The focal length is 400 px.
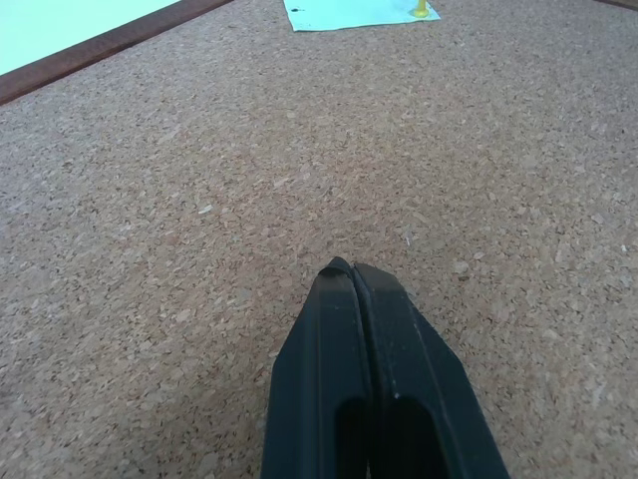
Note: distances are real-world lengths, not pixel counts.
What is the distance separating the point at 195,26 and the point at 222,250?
0.469 ft

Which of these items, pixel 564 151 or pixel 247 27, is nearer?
pixel 564 151

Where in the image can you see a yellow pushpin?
(422,9)

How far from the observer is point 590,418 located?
3.39 inches

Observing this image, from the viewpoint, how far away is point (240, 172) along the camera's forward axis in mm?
133

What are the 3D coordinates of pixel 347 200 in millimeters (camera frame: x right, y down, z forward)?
(9, -13, 125)

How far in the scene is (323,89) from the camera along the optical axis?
0.161 m

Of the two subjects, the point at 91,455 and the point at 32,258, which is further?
the point at 32,258

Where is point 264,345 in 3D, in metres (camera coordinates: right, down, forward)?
(-0.013, 0.025, 0.097)

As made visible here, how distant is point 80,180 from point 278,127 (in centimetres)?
7.1

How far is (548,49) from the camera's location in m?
0.178

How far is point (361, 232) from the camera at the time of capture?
117 millimetres

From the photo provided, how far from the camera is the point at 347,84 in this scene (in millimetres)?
163

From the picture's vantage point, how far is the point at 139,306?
103mm

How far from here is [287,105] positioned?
15.5 cm

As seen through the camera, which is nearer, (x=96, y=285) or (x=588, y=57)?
(x=96, y=285)

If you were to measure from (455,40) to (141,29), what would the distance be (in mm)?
153

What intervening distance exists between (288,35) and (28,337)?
0.538 ft
